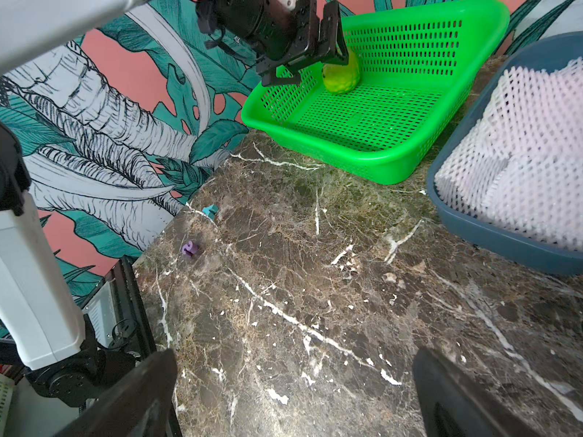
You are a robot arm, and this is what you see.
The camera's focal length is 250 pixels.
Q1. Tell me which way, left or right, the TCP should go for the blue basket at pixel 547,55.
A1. Right, no doubt.

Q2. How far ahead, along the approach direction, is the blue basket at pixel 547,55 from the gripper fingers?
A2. Around 0.274 metres forward.

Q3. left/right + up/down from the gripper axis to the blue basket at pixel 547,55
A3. Shift 0.294 metres right and 0.125 metres up.

